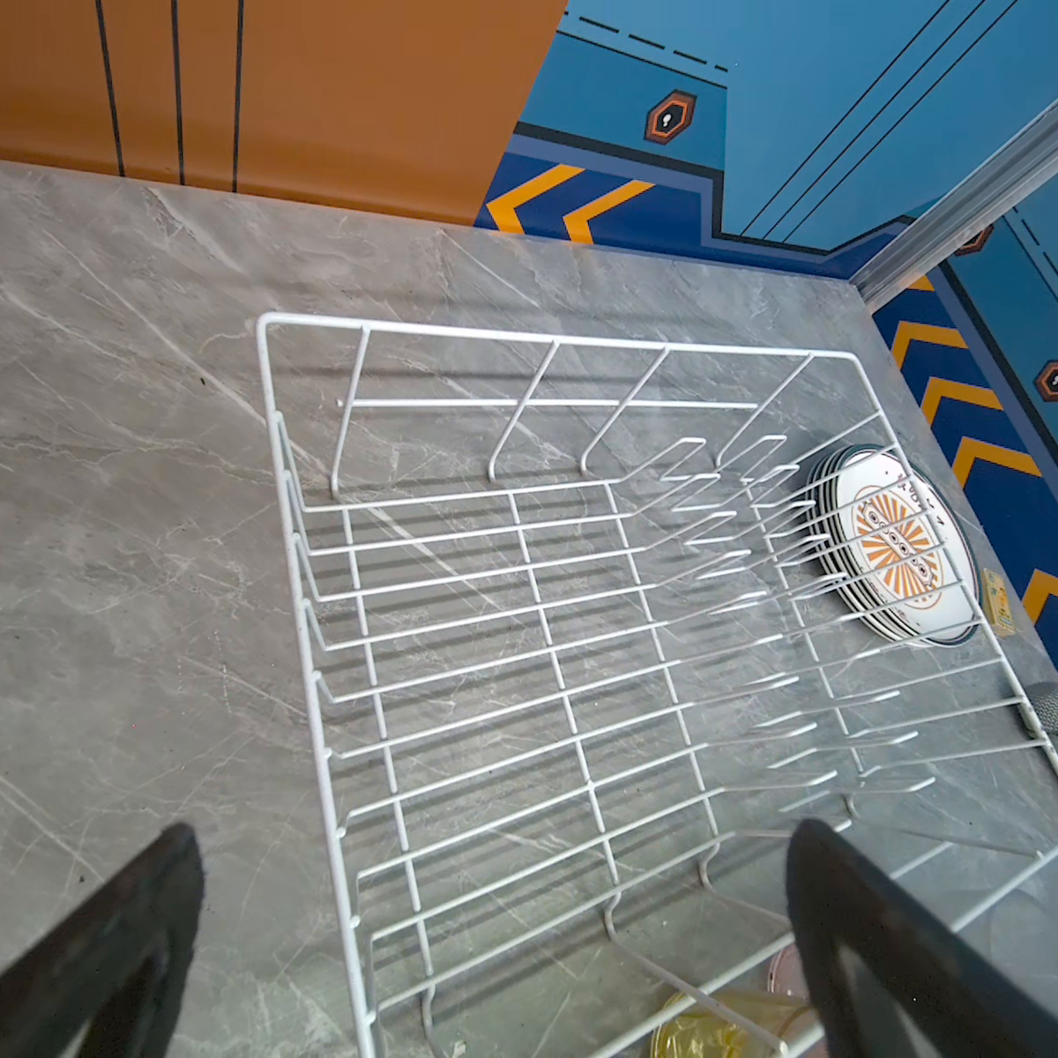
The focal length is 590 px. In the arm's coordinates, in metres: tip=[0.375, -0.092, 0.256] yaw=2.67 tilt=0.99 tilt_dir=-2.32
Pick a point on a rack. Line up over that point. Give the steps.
Rack: pixel (598, 681)
Where the gripper would land: (342, 852)
Gap right in the image ≈ 0.178 m
Gap up in the image ≈ 0.091 m
Image right, in the arm's axes = (cos(yaw), sin(yaw)) = (cos(2.67), sin(2.67)) = (-0.891, 0.454)
Image up, in the arm's axes = (-sin(yaw), cos(yaw)) = (-0.454, -0.891)
Move = gap right × image right + gap up × image up = 0.178 × (-0.891, 0.454) + 0.091 × (-0.454, -0.891) = (-0.200, 0.000) m
Target = tip + move = (0.375, -0.092) + (-0.200, 0.000) = (0.175, -0.092) m
Distance to move = √((-0.200)² + 0.000²) = 0.200 m
Lined up to begin with (within 0.02 m)? 0.200 ≥ 0.02, so no
